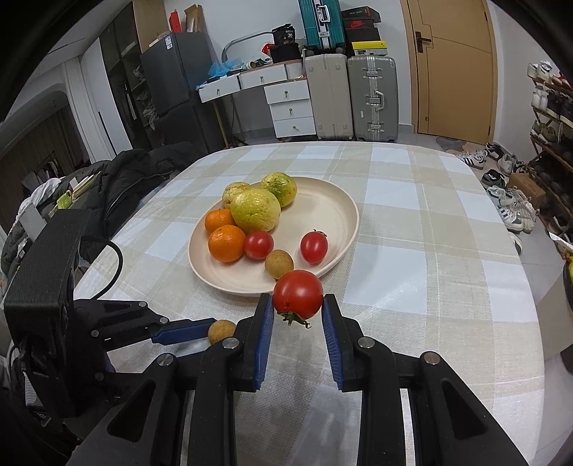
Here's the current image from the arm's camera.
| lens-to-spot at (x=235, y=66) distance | 1.43 m |
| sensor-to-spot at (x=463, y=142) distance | 1.56 m |
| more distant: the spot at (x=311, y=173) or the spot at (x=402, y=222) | the spot at (x=311, y=173) |
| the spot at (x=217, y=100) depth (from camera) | 1.75 m |
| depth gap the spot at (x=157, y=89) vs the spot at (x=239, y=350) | 1.38 m |
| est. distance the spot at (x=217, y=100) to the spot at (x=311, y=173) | 2.11 m |
